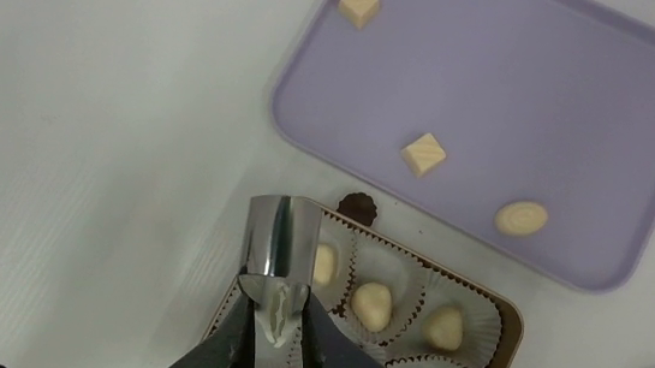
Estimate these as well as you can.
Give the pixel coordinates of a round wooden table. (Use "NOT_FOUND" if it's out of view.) NOT_FOUND
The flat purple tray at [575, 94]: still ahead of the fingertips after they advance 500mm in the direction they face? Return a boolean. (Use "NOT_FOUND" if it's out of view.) False
